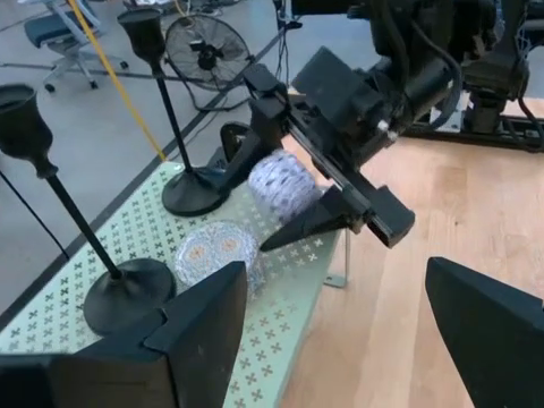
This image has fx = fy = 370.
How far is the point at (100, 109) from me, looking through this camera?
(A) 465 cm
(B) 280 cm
(B)
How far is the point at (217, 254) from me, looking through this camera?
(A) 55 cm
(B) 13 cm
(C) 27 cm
(C)
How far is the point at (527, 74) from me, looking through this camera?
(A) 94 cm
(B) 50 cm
(B)
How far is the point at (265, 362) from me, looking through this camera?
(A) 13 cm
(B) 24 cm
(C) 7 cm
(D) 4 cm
(B)
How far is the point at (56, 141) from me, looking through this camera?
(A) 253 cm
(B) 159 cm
(A)
